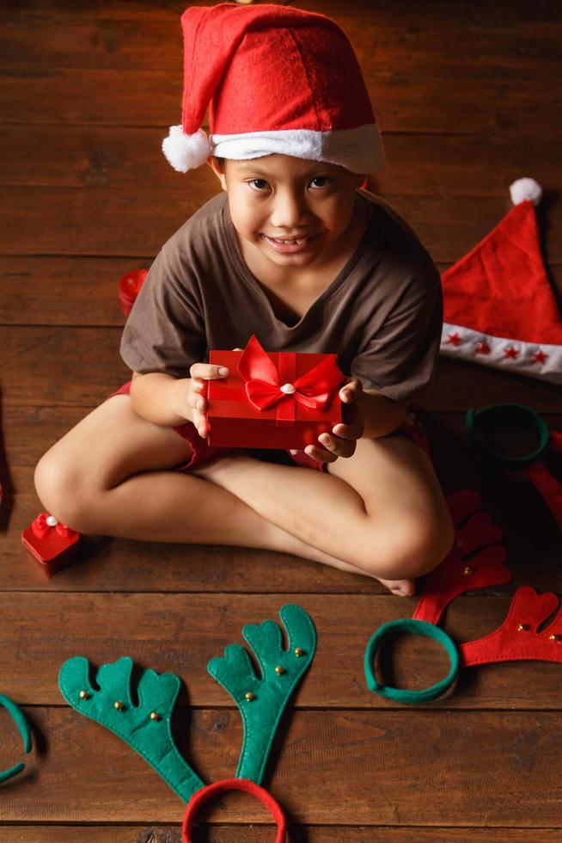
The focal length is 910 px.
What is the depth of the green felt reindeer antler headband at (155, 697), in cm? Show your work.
Endpoints: (59, 672), (307, 672)
Physical span ≈ 30.8 cm
Span in pixels = 307 - 59 = 248 px
Depth = focal length * physical span / span in pixels = 910 * 30.8 / 248 = 113.0 cm
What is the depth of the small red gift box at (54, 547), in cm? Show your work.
Endpoints: (30, 524), (67, 558)
Physical span ≈ 6.8 cm
Span in pixels = sqrt((67 - 30)^2 + (558 - 524)^2) = 50 px
Depth = focal length * physical span / span in pixels = 910 * 6.8 / 50 = 123.8 cm
